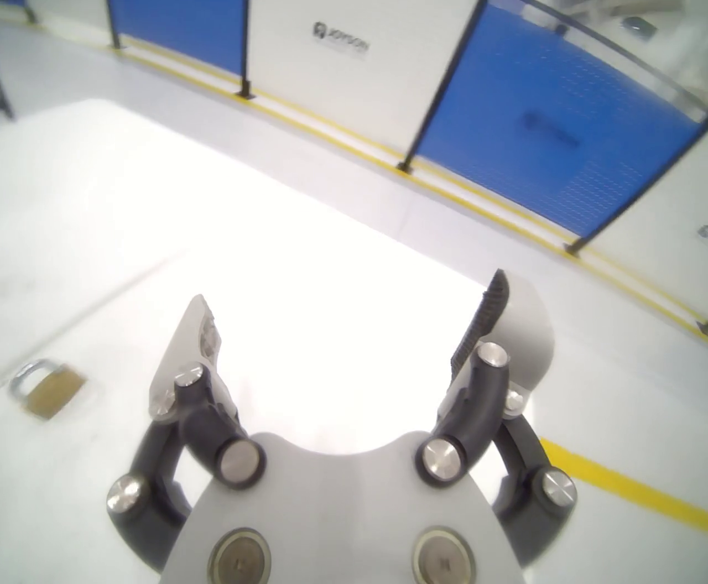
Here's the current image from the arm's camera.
[request] depth from camera for the surface at (472, 111)
In feet, please. Format: JSON
[reply] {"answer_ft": 5.5}
[request] Compare the surface at (228, 296) with the surface at (568, 87): which one is closer to the camera? Format: JSON
[reply] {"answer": "surface at (228, 296)"}
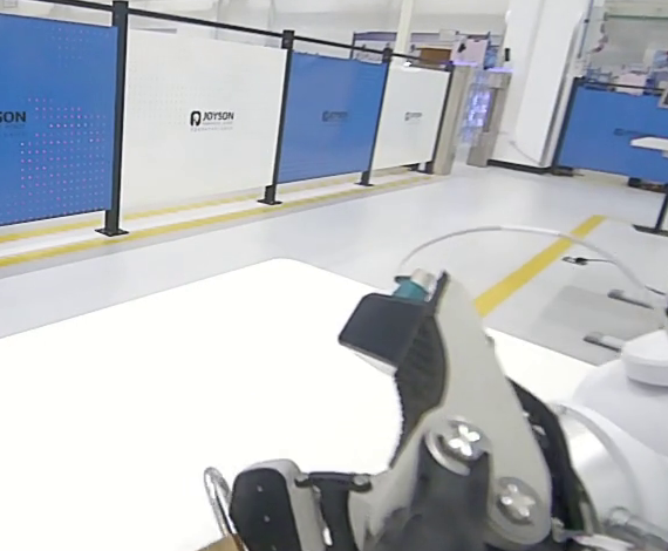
[request] depth from camera for the surface at (561, 299)
In feet, please. Format: JSON
[reply] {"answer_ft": 10.4}
[request] Compare the surface at (629, 24) with the surface at (348, 495): which one is closer to the camera? Format: JSON
[reply] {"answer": "surface at (348, 495)"}
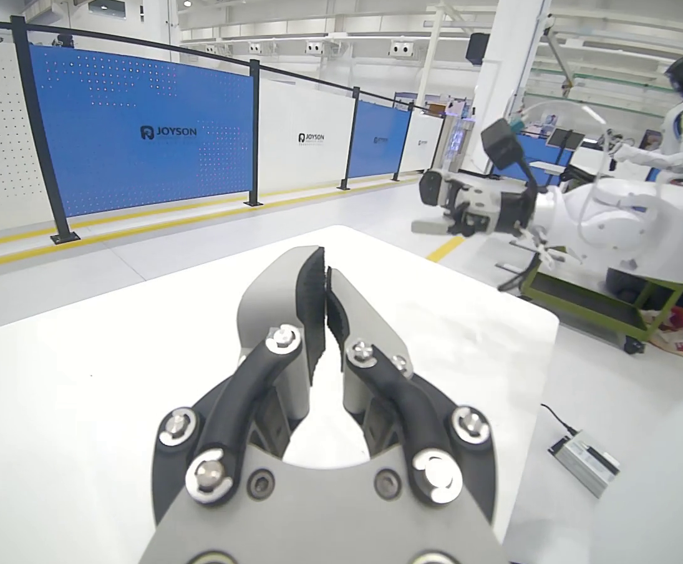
[request] depth from camera for the surface at (29, 261)
In feet, please. Format: JSON
[reply] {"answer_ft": 4.7}
[request] Compare the surface at (304, 158) with the surface at (116, 69): which one is closer to the camera? Format: JSON
[reply] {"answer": "surface at (116, 69)"}
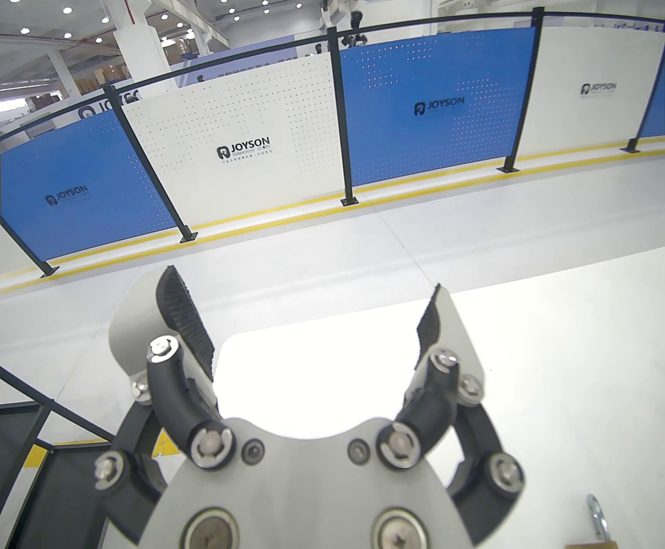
[request] depth from camera for the surface at (101, 410)
In feet, please. Format: JSON
[reply] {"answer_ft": 3.6}
[request] Compare the surface at (236, 383) with the surface at (79, 400): which one is closer to the camera? Format: JSON
[reply] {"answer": "surface at (236, 383)"}
